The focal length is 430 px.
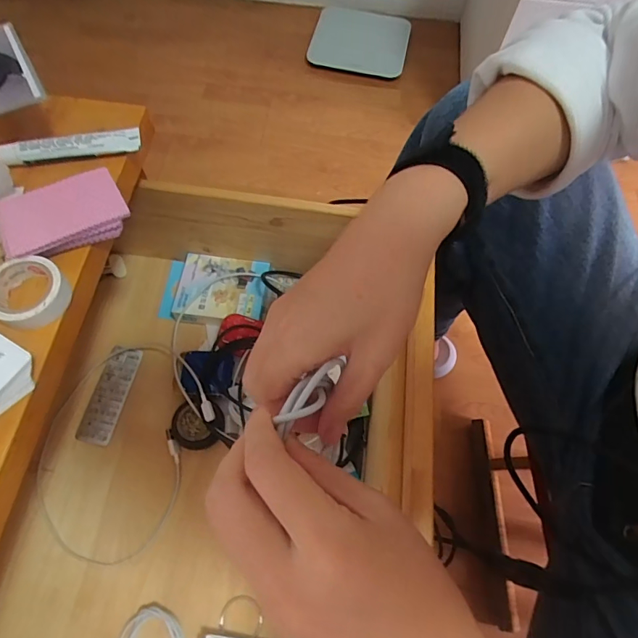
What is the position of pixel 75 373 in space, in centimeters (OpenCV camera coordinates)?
(-29.0, 6.5, 51.0)

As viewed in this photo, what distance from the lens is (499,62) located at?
28.7 cm

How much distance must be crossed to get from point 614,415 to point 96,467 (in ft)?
1.760

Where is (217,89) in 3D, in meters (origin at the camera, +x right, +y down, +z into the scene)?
(-0.268, -0.603, 1.127)

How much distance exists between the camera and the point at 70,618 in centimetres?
40.7

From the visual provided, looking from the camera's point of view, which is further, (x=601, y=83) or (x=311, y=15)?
(x=311, y=15)

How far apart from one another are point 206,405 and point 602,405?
39.9 cm

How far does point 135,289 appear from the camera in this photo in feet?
1.824

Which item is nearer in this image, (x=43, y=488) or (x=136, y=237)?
(x=43, y=488)

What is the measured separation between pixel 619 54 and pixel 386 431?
30.3 centimetres

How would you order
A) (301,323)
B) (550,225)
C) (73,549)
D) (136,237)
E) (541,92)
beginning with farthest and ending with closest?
(136,237), (73,549), (550,225), (541,92), (301,323)

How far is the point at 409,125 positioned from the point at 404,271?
3.403 ft

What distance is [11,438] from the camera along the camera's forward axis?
283 millimetres

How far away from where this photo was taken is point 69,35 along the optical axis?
1262 mm

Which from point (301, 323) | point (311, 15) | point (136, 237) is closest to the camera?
point (301, 323)

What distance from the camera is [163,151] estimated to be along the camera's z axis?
1.088 m

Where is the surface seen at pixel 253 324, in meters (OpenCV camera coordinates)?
(-0.075, 0.006, 0.488)

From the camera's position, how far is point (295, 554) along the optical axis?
0.163 m

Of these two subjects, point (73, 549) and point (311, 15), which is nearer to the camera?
point (73, 549)

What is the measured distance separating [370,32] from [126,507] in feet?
3.943

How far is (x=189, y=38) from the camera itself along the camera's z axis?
1.203 m

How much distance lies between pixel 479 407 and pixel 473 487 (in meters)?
0.138

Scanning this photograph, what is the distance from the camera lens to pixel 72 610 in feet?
1.344
